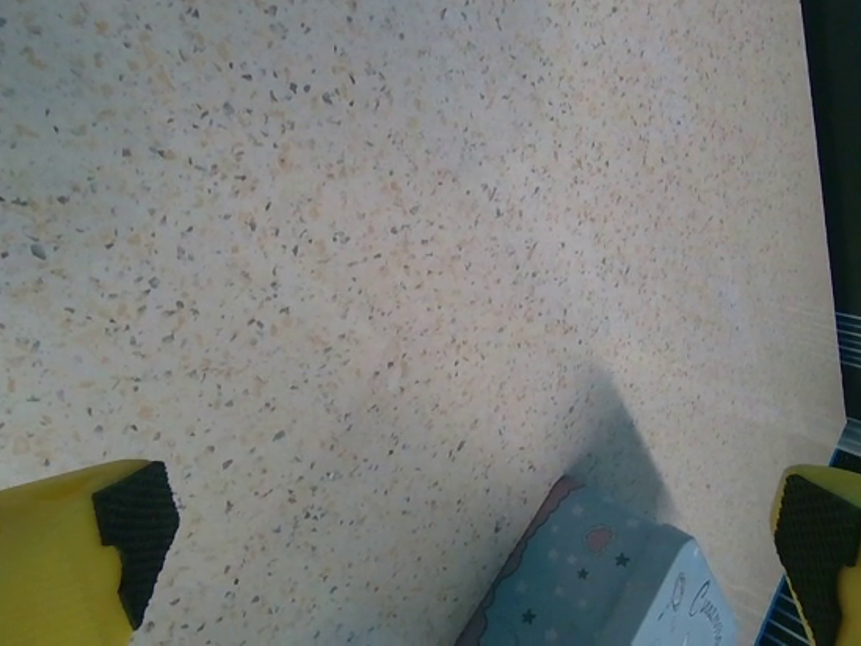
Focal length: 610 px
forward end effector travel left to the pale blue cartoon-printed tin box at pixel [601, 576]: 129 mm
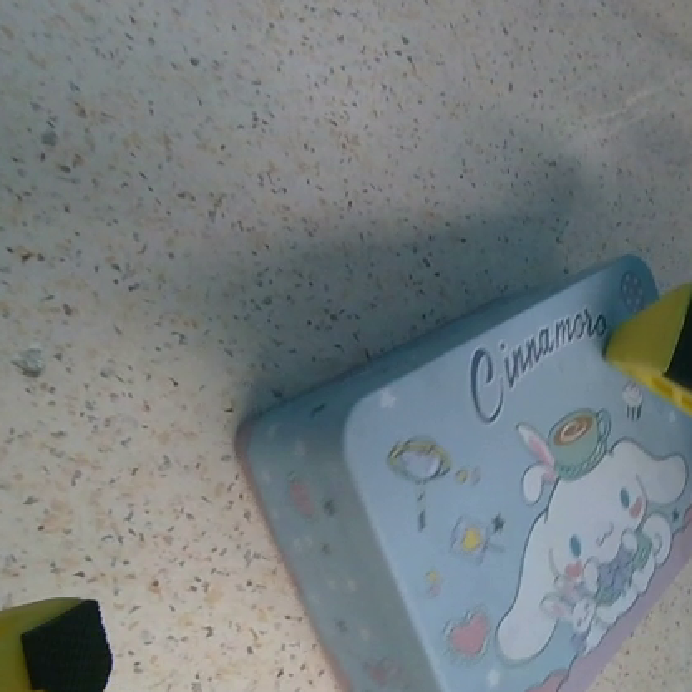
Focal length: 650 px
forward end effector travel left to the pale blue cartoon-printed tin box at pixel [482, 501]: 98 mm
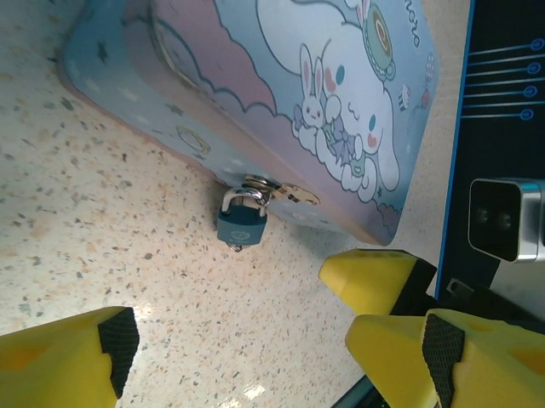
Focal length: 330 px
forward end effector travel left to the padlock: 78 mm
